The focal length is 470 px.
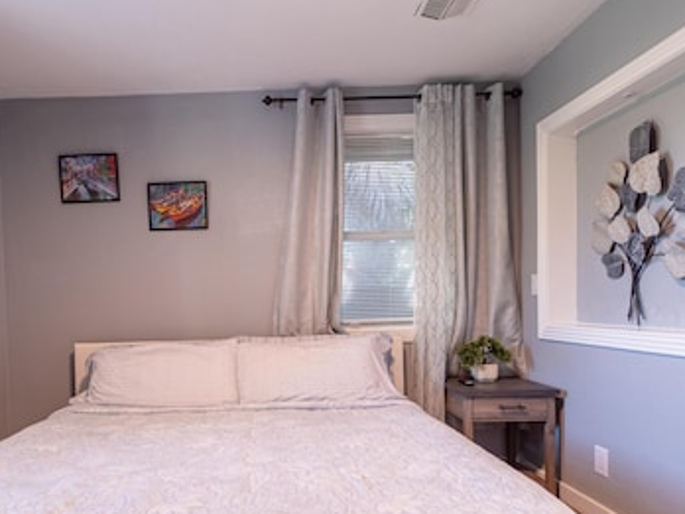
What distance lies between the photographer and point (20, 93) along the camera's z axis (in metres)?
2.61

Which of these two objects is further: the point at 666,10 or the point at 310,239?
the point at 310,239

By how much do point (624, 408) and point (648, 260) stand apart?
2.10 feet

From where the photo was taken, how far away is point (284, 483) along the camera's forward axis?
48.1 inches

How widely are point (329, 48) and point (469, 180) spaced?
1.09 m

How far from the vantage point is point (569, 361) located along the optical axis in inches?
102

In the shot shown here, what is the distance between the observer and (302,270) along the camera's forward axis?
2784mm

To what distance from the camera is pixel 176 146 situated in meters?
2.77

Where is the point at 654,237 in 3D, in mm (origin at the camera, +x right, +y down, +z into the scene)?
(1246, -55, 2266)

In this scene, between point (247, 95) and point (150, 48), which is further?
point (247, 95)

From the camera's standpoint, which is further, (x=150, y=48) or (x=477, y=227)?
(x=477, y=227)

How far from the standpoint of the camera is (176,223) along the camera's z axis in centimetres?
273

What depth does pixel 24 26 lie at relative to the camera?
2.02m

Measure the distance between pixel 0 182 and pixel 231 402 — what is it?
1.95 meters

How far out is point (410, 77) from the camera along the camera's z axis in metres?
2.94

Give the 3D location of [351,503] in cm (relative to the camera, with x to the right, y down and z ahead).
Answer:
(1, 61, 112)

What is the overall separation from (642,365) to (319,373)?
1.33m

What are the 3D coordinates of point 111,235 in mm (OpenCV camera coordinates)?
(-1402, -130, 2664)

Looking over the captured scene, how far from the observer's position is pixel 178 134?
278 centimetres

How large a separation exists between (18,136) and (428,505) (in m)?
2.94

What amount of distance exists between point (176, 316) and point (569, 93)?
2357mm
